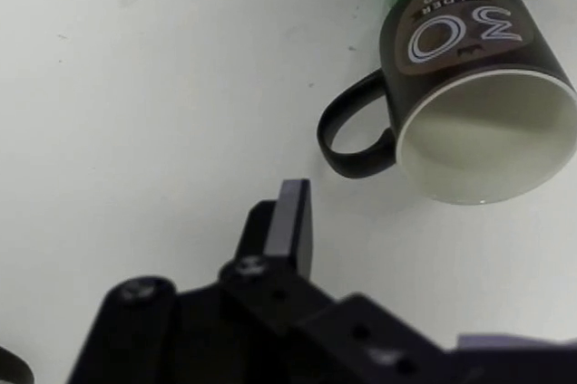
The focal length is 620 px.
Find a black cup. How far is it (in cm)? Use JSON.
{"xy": [506, 129], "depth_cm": 32.3}
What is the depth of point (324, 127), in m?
0.343
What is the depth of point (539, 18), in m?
0.411
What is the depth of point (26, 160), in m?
0.460
